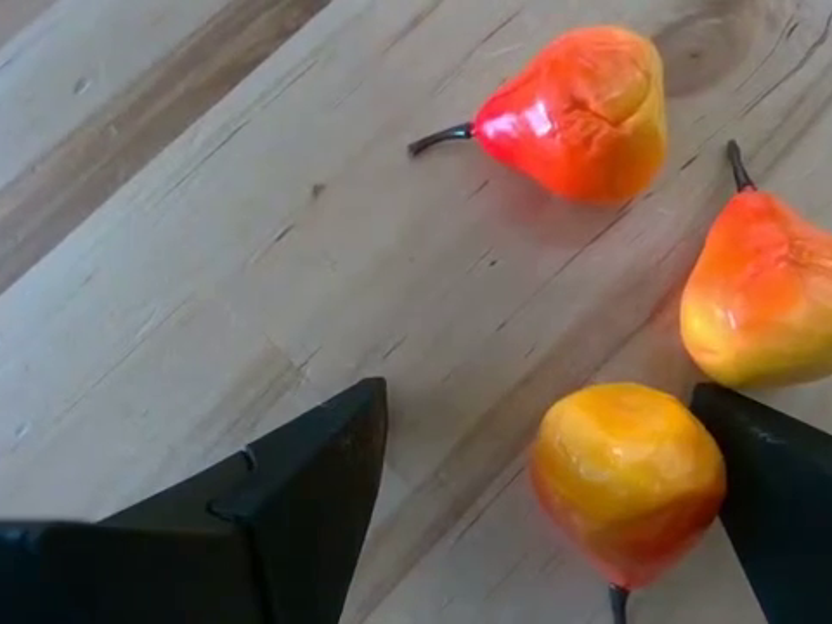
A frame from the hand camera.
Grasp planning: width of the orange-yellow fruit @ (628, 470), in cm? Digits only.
3.0

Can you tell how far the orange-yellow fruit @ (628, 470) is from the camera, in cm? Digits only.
8.4

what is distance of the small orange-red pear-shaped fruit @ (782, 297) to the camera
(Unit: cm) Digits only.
8.8

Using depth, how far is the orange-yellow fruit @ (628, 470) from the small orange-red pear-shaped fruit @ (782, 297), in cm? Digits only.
3.7

